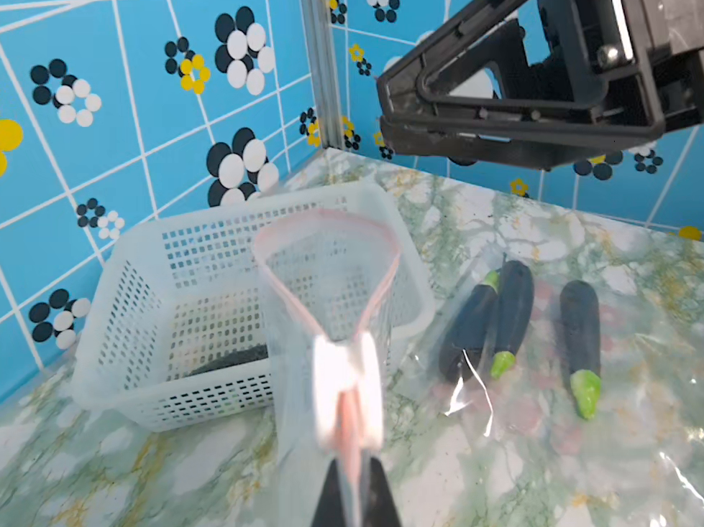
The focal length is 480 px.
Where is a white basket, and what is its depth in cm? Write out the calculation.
Pixel: (177, 312)
Edge pixels: (219, 207), (268, 403)
Apparent size = sqrt((268 - 219)^2 + (403 - 207)^2) = 202 px
Physical size ≈ 25.2 cm
Distance from the camera = focal length * physical size / apparent size = 480 * 25.2 / 202 = 59.9 cm
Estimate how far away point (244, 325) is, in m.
0.623
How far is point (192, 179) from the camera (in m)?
0.769
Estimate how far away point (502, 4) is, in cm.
15.1
